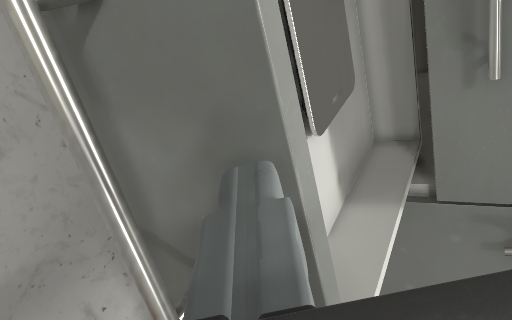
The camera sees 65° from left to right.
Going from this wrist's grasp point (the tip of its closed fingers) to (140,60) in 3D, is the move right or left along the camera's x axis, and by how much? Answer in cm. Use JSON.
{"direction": "left", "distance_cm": 5.0}

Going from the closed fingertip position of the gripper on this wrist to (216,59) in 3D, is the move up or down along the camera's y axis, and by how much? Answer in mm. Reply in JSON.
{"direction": "up", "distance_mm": 50}

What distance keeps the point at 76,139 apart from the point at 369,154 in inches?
22.87

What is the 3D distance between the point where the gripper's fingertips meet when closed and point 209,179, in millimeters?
48

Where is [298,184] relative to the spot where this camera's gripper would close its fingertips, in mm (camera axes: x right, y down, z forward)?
(19, 0, 21)

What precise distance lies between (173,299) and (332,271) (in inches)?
4.57

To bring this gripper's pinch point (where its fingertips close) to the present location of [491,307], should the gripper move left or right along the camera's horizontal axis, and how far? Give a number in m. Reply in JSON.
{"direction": "right", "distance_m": 0.034}

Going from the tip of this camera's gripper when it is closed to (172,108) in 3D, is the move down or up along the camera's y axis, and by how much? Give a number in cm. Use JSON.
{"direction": "up", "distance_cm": 3.4}

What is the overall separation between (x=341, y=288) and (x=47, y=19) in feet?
1.199

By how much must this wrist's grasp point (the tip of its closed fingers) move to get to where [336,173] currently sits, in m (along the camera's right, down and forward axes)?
(0.110, 0.008, 0.391)

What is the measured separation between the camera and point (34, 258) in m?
0.672

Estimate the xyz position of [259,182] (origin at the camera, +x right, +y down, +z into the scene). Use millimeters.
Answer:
(1, 7, 132)

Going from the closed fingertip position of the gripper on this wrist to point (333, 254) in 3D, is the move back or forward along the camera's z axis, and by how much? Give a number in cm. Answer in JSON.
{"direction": "forward", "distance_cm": 32.7}

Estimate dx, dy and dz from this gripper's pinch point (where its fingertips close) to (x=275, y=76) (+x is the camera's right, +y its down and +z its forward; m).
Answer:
(0.009, -0.042, 0.001)

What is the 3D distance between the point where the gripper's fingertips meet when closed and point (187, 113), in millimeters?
52

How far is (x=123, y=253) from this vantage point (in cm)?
17.9

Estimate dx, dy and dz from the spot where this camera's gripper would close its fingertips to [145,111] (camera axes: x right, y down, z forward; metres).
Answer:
(-0.051, -0.033, 0.040)

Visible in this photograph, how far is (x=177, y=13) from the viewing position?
0.158 m

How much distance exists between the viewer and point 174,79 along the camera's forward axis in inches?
6.88

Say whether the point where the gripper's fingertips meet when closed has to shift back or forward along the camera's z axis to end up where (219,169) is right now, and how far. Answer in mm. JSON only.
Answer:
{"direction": "forward", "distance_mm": 37}
